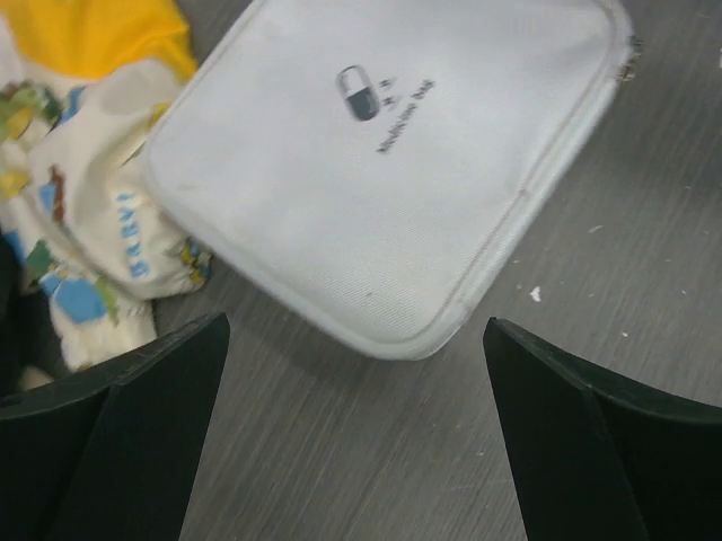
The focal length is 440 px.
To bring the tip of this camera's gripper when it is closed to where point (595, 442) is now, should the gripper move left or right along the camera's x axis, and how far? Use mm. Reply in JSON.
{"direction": "right", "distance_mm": 45}

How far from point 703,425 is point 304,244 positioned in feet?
0.70

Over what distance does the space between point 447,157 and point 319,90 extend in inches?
3.57

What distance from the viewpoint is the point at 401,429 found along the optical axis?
1.011ft

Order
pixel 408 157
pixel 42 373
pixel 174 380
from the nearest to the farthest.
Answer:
pixel 174 380, pixel 408 157, pixel 42 373

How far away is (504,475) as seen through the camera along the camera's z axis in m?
0.29

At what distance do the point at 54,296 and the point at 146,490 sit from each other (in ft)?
0.92

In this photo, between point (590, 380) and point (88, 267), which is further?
point (88, 267)

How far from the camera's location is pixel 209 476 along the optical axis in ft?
1.05

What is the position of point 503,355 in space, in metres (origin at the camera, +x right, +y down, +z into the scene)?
(0.042, 0.024, 0.130)

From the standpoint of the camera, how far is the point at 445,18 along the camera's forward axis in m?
0.27

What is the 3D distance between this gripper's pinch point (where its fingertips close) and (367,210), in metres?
0.11

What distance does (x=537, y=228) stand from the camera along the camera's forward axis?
12.74 inches

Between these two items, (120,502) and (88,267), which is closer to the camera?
(120,502)

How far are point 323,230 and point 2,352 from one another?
9.61 inches

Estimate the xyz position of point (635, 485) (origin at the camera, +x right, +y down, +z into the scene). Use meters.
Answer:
(0.043, 0.033, 0.068)

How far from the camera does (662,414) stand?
0.07 m

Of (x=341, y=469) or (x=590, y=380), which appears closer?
(x=590, y=380)

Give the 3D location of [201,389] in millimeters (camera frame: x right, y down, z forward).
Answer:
(-45, 33, 124)

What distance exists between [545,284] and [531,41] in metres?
0.16

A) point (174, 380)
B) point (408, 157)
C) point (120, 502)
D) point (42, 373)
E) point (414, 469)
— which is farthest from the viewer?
point (42, 373)

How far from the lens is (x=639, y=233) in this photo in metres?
0.31

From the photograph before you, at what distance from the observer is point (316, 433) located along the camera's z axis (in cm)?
31.6

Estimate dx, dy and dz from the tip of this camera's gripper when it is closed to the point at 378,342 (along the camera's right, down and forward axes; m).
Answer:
(0.011, 0.020, 0.087)

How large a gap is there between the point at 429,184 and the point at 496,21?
0.370 feet

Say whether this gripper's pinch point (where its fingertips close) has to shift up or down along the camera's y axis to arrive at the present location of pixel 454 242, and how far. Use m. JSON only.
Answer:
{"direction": "up", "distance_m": 0.033}

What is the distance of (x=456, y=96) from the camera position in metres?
0.26
